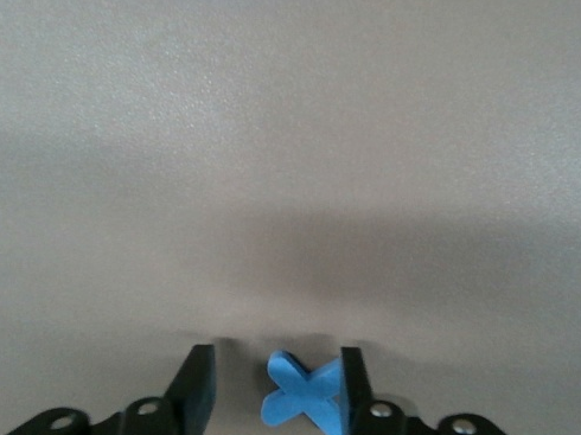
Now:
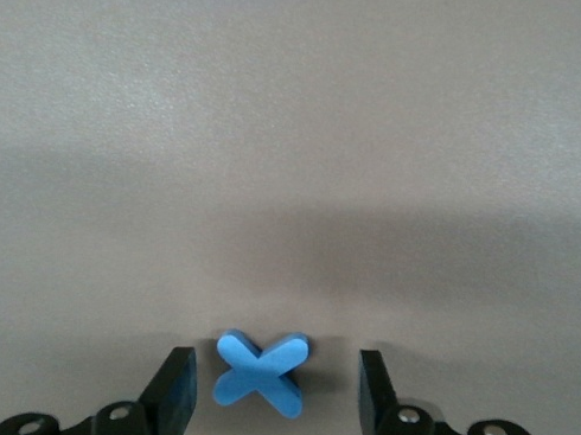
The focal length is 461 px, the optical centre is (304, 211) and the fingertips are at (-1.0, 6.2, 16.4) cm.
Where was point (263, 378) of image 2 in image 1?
[311, 401]
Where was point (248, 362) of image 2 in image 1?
[297, 384]
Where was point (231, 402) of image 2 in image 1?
[279, 423]
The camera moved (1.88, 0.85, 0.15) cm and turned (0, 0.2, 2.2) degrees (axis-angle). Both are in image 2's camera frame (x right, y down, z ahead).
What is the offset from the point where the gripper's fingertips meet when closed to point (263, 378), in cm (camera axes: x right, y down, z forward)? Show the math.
In image 1: (311, 401)
Lens distortion: small
Corrected for the turn = (311, 401) rotated by (0, -0.2, -2.2) degrees = (317, 401)
Parallax in x = 317 - 263 = 54 px
Pixels from centre = 317 - 304 = 13 px
Depth = (focal length * move right - pixels from centre * move ahead) / parallax = (461 * 1.88 - 13 * 0.15) / 54 = (866.68 - 1.95) / 54 = 864.73 / 54 = 16.0 cm
Right of the camera = (x - centre x) * depth / focal length = (263 - 304) * 16.0 / 461 = -1.4 cm
Down from the camera = (y - centre y) * depth / focal length = (378 - 211) * 16.0 / 461 = 5.8 cm
From the fingertips = (right, down, depth) - fingertips = (-1.4, 5.8, 16.0) - (-1.0, 6.2, 16.4) = (-0.4, -0.4, -0.4) cm
Would the fingertips close on that exact spot? yes
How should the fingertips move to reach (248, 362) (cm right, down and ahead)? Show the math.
In image 1: (297, 384)
Lens distortion: small
Corrected for the turn = (297, 384) rotated by (0, -0.2, -2.2) degrees = (302, 384)
Parallax in x = 302 - 248 = 54 px
Pixels from centre = 302 - 304 = -2 px
Depth = (focal length * move right - pixels from centre * move ahead) / parallax = (461 * 1.88 - (-2) * 0.15) / 54 = (866.68 - (-0.3)) / 54 = 866.98 / 54 = 16.1 cm
Right of the camera = (x - centre x) * depth / focal length = (248 - 304) * 16.1 / 461 = -2.0 cm
Down from the camera = (y - centre y) * depth / focal length = (362 - 211) * 16.1 / 461 = 5.3 cm
From the fingertips = (right, down, depth) - fingertips = (-2.0, 5.3, 16.1) - (-1.0, 6.2, 16.4) = (-1.0, -0.9, -0.3) cm
Would the fingertips close on that exact spot? yes
